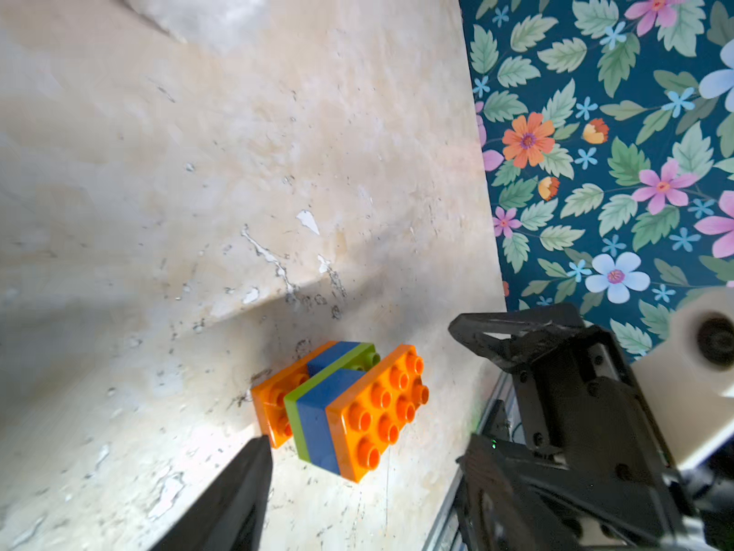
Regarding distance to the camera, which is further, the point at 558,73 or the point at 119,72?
the point at 558,73

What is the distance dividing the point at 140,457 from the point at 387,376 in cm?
10.7

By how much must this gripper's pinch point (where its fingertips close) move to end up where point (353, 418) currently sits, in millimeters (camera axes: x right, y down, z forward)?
(-7, 4, 31)

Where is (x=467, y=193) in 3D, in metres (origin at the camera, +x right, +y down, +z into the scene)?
(0.159, -0.120, 0.483)

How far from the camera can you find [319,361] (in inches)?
7.19

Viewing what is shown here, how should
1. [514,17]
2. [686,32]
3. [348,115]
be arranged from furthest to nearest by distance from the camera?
[514,17] > [686,32] > [348,115]

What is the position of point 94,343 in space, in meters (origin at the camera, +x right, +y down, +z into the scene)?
(-0.103, 0.024, 0.119)

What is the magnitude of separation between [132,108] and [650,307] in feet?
2.476

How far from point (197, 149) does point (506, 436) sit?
532mm

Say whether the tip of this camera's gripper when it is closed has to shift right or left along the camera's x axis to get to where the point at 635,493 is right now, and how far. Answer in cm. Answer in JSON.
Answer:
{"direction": "right", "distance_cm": 11.1}

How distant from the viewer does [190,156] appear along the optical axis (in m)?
0.153

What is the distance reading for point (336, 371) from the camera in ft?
0.527

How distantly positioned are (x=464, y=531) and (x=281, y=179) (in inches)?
15.24

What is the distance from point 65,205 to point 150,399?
3.05 inches

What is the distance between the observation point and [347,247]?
0.239 metres

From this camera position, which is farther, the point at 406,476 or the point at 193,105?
the point at 406,476

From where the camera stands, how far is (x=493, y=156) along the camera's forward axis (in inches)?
24.98

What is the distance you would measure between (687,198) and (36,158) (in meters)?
0.739

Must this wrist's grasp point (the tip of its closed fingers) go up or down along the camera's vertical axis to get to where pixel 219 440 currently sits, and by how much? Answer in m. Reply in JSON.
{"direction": "down", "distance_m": 0.024}

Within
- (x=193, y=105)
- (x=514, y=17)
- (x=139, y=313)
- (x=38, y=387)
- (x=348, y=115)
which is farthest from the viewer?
(x=514, y=17)

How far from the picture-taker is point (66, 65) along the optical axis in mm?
120

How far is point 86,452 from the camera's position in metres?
0.114

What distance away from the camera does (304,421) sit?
0.140 meters

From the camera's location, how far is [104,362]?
0.395 feet

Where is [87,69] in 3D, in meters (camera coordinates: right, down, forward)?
(-0.111, -0.077, 0.125)

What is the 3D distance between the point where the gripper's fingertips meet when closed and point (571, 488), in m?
0.093

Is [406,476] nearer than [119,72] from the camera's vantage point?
No
